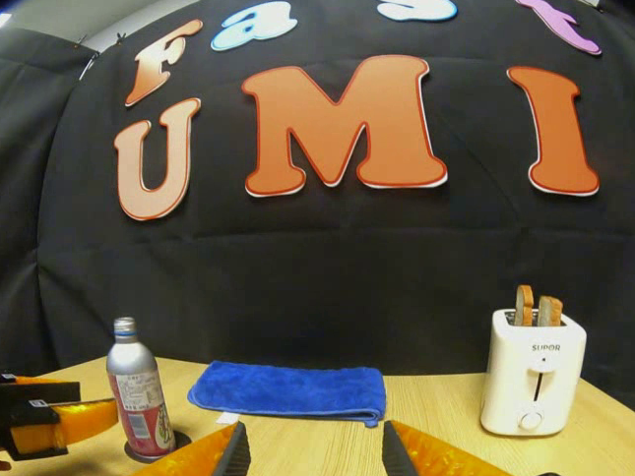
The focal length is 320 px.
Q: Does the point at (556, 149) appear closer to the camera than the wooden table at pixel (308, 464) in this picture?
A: No
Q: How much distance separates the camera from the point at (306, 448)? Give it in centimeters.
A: Its depth is about 29.2 centimeters.
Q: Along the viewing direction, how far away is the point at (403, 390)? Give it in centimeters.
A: 45.5 centimeters.
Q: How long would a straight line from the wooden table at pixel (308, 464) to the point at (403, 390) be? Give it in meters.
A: ~0.253 meters
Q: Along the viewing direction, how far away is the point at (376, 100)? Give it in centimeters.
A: 51.1 centimeters or so.
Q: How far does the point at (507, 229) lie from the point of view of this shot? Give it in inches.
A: Close to 17.9 inches.
